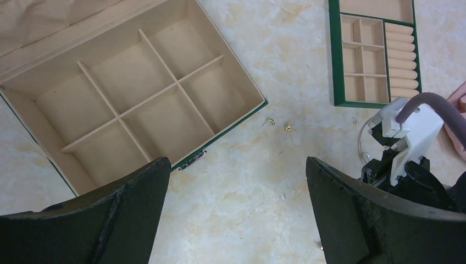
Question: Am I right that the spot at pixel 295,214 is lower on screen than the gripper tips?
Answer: yes

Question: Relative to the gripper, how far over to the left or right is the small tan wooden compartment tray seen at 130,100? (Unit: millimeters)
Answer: left 138

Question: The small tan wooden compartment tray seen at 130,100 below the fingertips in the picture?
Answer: no

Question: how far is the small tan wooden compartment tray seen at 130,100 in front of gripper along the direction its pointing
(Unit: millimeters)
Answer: 147

